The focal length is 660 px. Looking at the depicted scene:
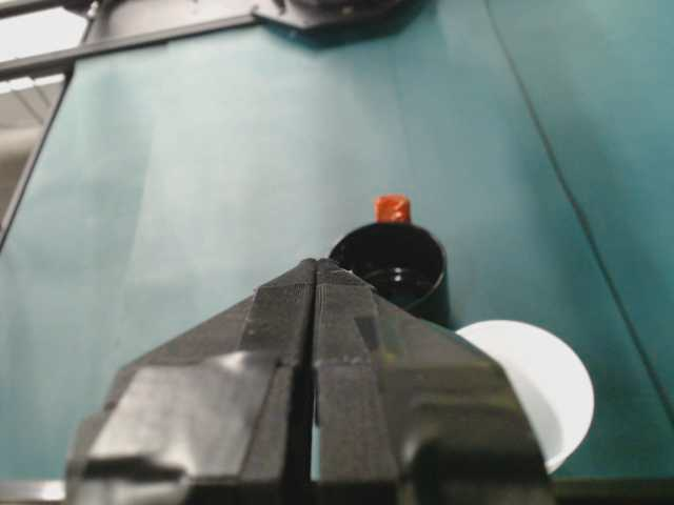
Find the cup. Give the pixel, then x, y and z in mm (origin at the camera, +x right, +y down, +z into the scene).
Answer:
(532, 383), at (92, 51, 334)

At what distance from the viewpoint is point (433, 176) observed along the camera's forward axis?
51.9 cm

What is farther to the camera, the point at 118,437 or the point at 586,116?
the point at 586,116

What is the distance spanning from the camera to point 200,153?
0.59 metres

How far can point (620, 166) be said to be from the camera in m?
0.49

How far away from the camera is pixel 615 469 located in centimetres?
33.9

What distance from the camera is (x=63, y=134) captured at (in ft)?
2.15

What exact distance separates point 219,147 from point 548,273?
1.036ft

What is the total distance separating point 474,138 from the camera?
54.4 cm

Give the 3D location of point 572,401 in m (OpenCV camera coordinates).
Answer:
(0.104, 0.056, 0.308)

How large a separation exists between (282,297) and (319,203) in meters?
0.43

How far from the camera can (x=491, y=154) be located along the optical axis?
52.6 centimetres

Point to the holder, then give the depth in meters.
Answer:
[404, 276], 0.424 meters

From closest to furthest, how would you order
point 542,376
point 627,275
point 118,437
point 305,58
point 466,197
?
point 118,437
point 542,376
point 627,275
point 466,197
point 305,58

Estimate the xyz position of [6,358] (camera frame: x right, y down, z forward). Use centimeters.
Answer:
(-24.2, 5.3, 46.0)

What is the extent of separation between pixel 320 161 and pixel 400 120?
0.08m

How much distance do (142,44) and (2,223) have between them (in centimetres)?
30.1

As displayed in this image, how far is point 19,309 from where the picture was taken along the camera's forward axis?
49.1 centimetres

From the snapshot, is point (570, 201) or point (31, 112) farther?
point (31, 112)
